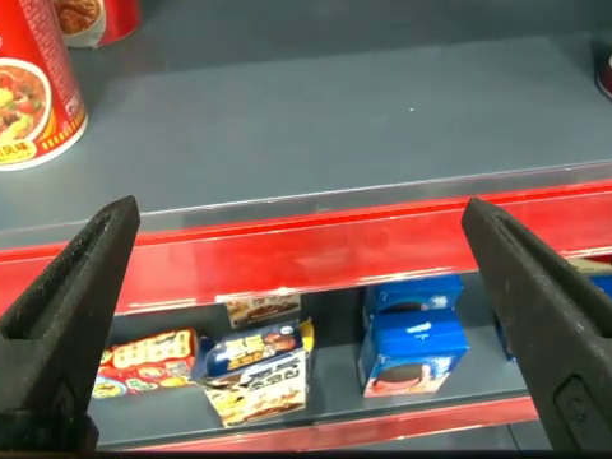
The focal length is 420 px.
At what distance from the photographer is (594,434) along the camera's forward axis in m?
0.078

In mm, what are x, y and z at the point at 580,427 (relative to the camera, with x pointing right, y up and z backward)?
(51, -37, -81)

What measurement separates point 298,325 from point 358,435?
0.197 m

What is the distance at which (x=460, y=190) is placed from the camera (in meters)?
0.196

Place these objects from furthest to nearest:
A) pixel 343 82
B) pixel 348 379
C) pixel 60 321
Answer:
1. pixel 348 379
2. pixel 343 82
3. pixel 60 321

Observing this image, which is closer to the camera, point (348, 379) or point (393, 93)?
point (393, 93)

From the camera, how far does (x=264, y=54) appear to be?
265 millimetres

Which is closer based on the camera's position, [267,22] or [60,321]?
[60,321]

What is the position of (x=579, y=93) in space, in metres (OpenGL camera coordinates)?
(0.149, 0.075, -0.242)

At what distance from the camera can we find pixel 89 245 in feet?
0.323

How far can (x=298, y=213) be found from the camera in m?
0.185

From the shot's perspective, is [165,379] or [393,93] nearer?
[393,93]

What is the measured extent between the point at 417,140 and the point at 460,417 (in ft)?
1.423

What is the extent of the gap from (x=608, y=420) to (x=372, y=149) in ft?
0.492

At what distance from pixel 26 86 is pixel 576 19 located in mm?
346

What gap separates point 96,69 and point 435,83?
0.208 m

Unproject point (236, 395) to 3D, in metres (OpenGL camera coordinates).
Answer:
(-0.070, -0.168, -0.415)

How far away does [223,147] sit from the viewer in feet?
0.678

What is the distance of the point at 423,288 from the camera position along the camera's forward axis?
462 millimetres

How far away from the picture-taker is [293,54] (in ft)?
0.871

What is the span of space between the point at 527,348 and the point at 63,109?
0.702 ft

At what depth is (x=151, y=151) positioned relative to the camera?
0.674ft

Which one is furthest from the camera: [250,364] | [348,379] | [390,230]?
[348,379]
